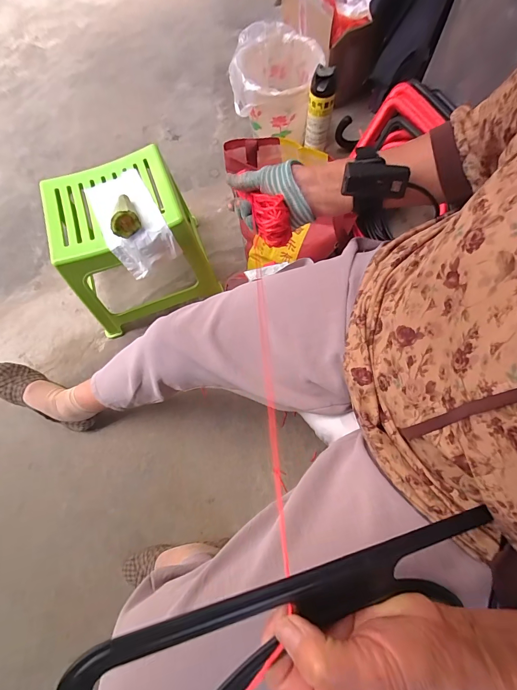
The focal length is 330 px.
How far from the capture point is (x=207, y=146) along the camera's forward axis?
1.07 meters

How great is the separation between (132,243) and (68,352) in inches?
16.04

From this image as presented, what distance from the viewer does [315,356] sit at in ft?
1.35

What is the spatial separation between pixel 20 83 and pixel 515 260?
1.65 meters

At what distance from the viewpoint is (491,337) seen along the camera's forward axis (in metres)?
0.21

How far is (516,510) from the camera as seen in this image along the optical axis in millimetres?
219

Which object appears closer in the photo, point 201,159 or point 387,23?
point 387,23

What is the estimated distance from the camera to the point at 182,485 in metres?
0.80

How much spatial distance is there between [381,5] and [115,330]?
1.00 metres

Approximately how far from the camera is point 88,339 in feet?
2.98

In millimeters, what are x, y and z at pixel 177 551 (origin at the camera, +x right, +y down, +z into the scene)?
(-168, 427, 694)

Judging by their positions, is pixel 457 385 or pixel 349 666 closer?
pixel 349 666

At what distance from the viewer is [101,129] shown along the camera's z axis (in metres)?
1.10

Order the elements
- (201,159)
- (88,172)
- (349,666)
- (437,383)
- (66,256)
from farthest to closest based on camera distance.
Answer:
(201,159)
(88,172)
(66,256)
(437,383)
(349,666)

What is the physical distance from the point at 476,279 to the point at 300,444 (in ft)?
2.11

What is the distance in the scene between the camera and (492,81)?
597 mm

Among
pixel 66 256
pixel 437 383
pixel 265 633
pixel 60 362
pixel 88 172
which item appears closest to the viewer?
pixel 265 633

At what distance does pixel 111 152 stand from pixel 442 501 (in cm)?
134.0

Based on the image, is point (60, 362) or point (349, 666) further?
point (60, 362)

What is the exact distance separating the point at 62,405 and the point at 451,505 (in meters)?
0.74

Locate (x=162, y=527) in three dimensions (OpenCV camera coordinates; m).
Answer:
(-0.222, 0.421, 0.774)

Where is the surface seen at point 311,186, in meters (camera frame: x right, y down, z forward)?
(0.067, -0.200, 0.422)

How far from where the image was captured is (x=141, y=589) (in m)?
0.34
